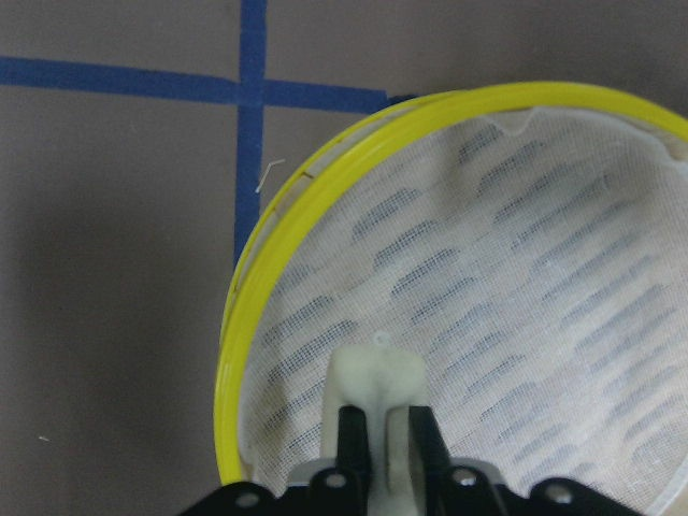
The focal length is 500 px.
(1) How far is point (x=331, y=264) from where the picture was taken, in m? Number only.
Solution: 0.196
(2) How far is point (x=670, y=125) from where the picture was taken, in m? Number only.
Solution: 0.179
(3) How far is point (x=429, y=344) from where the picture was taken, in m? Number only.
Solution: 0.201
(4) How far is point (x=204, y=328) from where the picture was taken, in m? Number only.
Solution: 0.212
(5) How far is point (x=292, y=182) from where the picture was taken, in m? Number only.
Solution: 0.195
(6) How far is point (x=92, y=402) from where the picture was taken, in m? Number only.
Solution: 0.210
